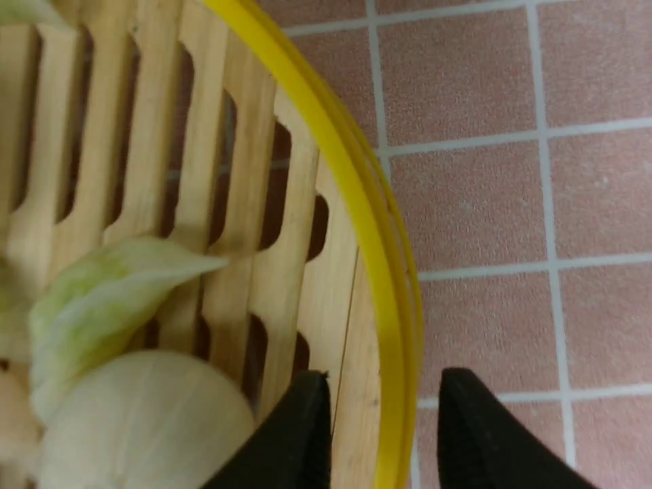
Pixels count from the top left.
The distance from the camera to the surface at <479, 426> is 3.5 inches.
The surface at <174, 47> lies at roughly 6.8 inches from the camera.
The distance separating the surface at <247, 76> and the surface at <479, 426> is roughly 4.6 inches.
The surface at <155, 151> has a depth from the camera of 6.9 inches.
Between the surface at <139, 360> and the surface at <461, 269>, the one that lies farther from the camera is the surface at <461, 269>.
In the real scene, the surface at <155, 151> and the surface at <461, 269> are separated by 3.8 inches, point to point.
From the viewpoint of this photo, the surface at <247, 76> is 6.7 inches away.
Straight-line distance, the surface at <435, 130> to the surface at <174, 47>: 3.1 inches.
